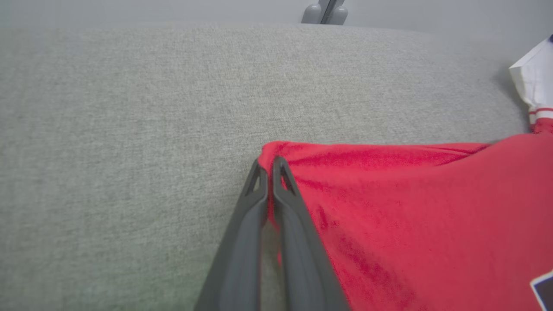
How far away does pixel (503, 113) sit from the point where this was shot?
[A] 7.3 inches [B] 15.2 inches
A
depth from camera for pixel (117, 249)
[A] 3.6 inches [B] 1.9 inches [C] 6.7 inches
A
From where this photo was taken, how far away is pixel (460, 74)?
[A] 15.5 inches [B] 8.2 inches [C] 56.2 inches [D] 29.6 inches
B
